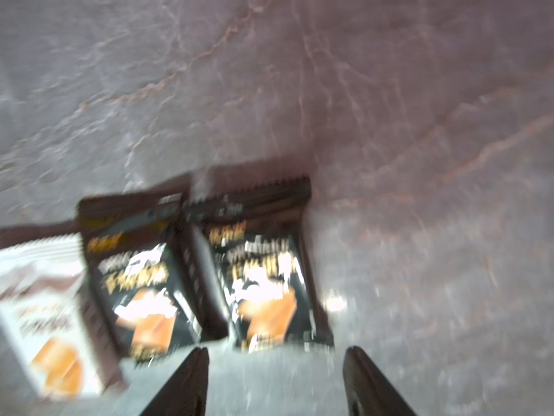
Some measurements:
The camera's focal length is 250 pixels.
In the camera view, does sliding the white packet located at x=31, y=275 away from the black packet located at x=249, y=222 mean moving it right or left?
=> left
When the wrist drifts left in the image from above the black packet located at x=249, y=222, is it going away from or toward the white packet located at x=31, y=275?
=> toward
